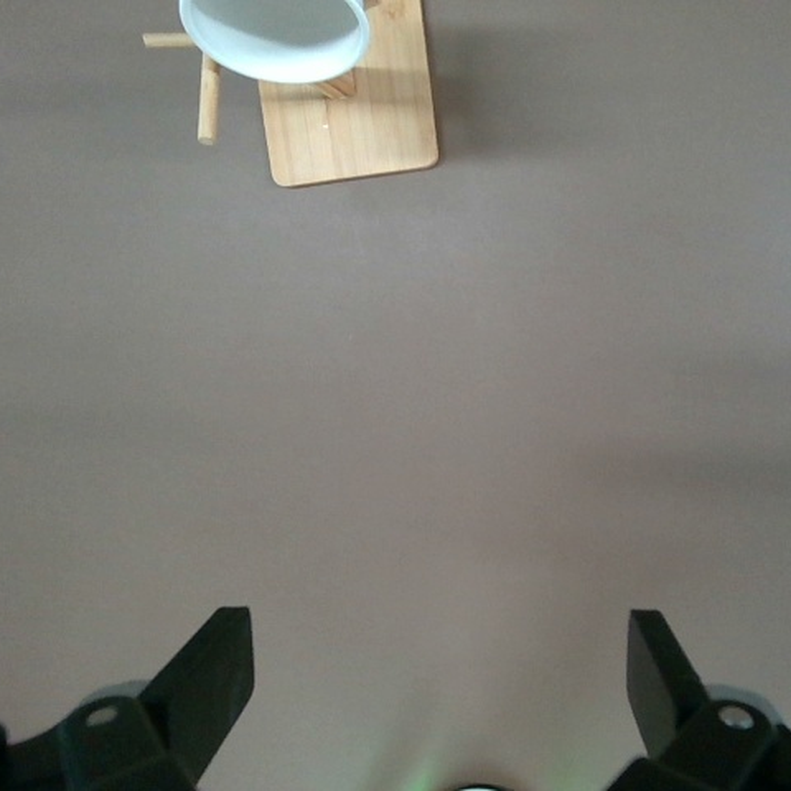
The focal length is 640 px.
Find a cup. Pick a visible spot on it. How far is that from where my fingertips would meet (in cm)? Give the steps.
Where the fingertips would meet: pixel (440, 644), depth ≈ 16.4 cm
Cup: pixel (264, 40), depth ≈ 36.9 cm
Forward = object depth − fingertip depth = 36.9 − 16.4 = 20.5 cm
Right of the fingertips ≈ -11.5 cm
Down from the fingertips ≈ -27.3 cm
Straight-line distance = √(forward² + right² + down²) = √(20.5² + (-11.5)² + (-27.3)²) = 36.0 cm
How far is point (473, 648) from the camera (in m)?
0.686
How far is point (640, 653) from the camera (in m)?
0.139
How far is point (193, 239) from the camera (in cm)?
63.9
